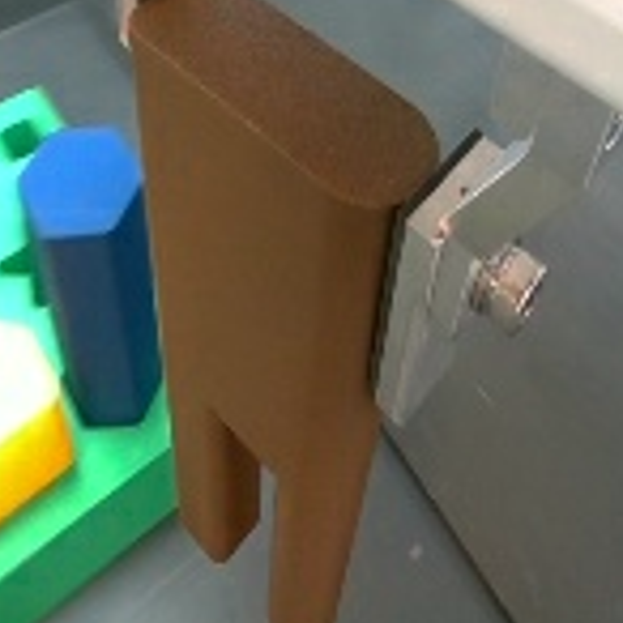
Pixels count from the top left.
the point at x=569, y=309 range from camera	0.336 m
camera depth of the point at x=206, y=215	0.135 m
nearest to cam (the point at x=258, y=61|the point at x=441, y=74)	the point at x=258, y=61
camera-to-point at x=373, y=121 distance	0.116 m
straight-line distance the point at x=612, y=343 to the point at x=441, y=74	0.143 m
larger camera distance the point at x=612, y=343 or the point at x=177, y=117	the point at x=612, y=343
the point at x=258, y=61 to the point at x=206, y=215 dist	0.026 m
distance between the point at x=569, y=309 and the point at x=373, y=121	0.249 m
